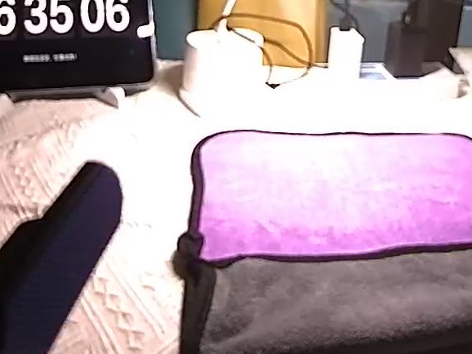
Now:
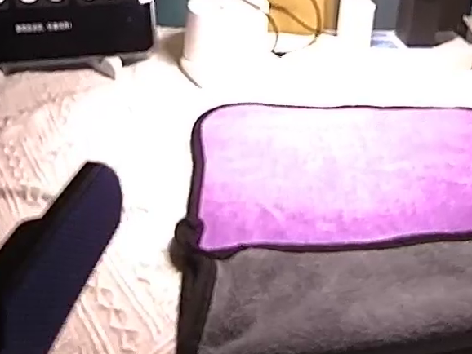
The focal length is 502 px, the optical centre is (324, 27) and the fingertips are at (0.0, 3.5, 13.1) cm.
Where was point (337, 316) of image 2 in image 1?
[328, 316]
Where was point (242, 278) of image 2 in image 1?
[241, 283]
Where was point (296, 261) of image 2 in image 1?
[290, 270]
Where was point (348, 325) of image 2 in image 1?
[338, 323]
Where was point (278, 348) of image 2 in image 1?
[274, 343]
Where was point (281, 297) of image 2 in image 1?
[277, 300]
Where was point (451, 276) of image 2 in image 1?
[434, 282]
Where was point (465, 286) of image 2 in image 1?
[447, 291]
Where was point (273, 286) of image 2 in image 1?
[269, 291]
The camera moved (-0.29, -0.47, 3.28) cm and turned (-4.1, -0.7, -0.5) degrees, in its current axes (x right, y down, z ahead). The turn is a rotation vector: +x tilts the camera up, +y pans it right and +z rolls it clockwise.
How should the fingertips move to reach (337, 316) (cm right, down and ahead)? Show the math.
Same point in image 1: (328, 316)
Lens distortion: significant, but it mostly cancels in the depth
Corrected for the turn = (328, 316) rotated by (4.1, 0.7, 0.5) degrees = (332, 270)
Parallax in y = 270 - 316 = -46 px
Pixels from centre = 270 - 27 = 243 px
Depth = (focal length * move down - pixels from centre * move ahead) / parallax = (502 * (-0.47) - 243 * 3.28) / (-46) = (-235.94 - 797.04) / (-46) = -1032.98 / (-46) = 22.5 cm
Right of the camera: about 0.7 cm
Down from the camera: about 14.8 cm
Offset = (right, down, depth) - fingertips = (0.7, 14.8, 22.5) - (0.0, 3.5, 13.1) = (0.7, 11.3, 9.4) cm
Is that point where the fingertips would close? no
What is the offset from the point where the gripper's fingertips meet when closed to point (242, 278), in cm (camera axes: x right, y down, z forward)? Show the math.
Same point in image 1: (241, 283)
Lens distortion: too large to triangulate
Depth by eye: about 25.7 cm
Right of the camera: about -4.7 cm
Down from the camera: about 14.3 cm
Offset = (right, down, depth) - fingertips = (-4.7, 14.3, 25.7) - (0.0, 3.5, 13.1) = (-4.7, 10.8, 12.6) cm
Is that point where the fingertips would close? no
